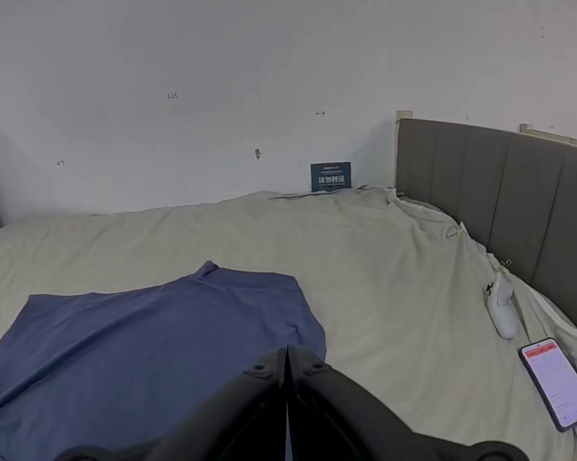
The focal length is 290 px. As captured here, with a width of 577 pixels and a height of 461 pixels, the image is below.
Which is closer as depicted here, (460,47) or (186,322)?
(186,322)

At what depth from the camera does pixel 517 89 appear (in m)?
1.103

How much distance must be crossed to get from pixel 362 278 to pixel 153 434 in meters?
0.461

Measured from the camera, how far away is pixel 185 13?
0.914 meters

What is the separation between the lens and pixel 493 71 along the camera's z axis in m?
1.070

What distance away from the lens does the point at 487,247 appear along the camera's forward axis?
57.5 centimetres

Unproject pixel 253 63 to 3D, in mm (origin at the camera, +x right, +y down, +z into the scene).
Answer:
(-141, -672, 1030)

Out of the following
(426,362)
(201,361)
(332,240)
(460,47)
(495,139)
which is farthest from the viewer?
(460,47)

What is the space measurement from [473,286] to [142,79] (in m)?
1.333

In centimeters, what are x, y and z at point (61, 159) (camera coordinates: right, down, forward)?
(-109.8, -33.7, 109.0)

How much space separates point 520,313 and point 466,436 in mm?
265

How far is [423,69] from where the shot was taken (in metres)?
1.071

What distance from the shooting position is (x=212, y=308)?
19.80 inches

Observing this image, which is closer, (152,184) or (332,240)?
(332,240)

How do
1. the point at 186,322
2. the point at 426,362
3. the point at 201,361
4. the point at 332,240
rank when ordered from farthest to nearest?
the point at 332,240, the point at 186,322, the point at 201,361, the point at 426,362

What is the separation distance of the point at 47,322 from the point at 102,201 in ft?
2.921

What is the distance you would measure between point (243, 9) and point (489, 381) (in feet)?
4.445

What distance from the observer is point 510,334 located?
1.188ft

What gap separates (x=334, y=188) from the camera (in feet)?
4.133

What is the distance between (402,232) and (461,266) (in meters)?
0.206

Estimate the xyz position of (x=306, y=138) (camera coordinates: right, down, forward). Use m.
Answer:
(0.075, -0.387, 1.168)

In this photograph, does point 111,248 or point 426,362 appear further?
point 111,248

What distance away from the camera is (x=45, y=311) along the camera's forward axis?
1.573 ft
